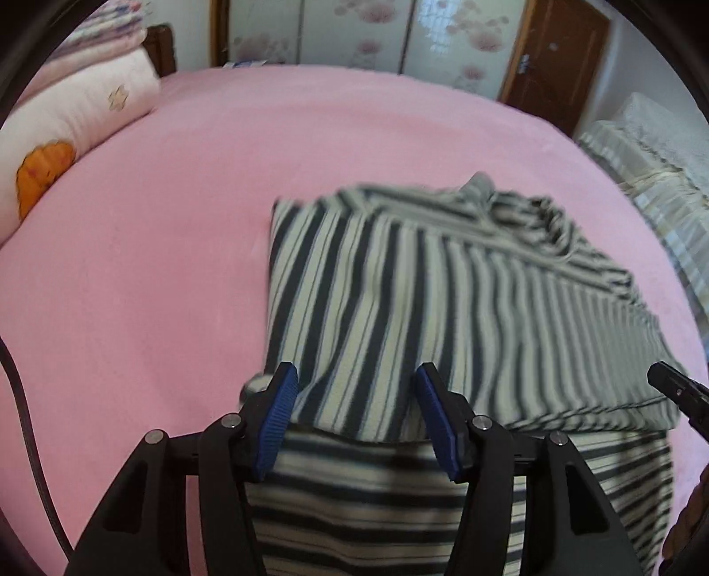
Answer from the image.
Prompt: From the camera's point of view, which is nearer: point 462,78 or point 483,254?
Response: Point 483,254

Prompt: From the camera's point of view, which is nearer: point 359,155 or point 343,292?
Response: Point 343,292

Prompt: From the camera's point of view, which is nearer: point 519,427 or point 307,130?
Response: Point 519,427

